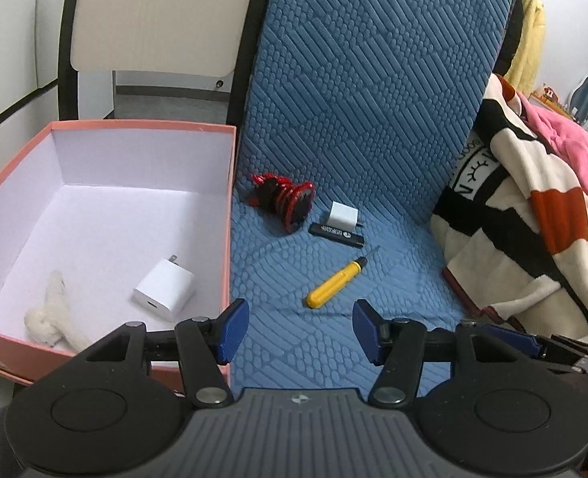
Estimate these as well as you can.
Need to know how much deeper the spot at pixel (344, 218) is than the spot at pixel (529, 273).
About 15.5 centimeters
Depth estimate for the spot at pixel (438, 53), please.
About 34.9 centimeters
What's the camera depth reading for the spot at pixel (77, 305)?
About 27.8 centimeters
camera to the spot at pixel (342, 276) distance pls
About 37.9 centimeters
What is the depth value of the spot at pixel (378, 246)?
About 45.5 centimeters
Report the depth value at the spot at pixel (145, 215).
About 40.4 centimeters
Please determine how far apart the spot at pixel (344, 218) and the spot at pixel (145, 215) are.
About 29.7 centimeters
